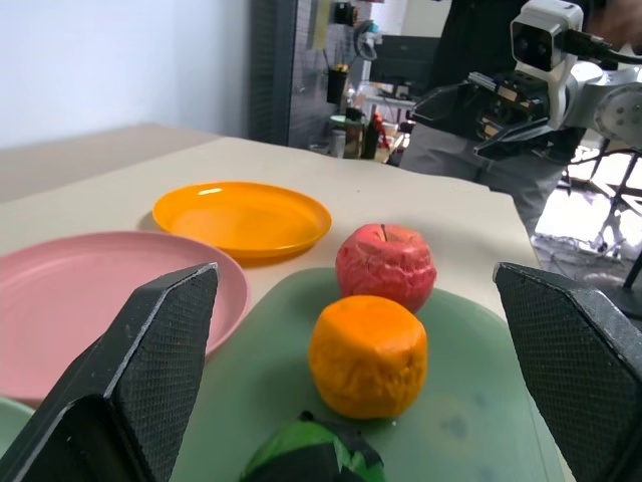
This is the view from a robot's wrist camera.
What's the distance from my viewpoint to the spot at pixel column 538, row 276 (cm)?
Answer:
8.3 centimeters, roughly.
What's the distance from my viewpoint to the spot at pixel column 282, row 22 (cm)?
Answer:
119.7 centimeters, roughly.
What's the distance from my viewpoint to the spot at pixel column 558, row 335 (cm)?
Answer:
7.4 centimeters, roughly.
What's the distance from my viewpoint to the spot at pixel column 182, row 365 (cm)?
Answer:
7.8 centimeters, roughly.
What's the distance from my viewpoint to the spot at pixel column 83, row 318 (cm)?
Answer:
27.1 centimeters, roughly.
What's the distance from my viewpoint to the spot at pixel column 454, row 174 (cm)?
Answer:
92.2 centimeters, roughly.
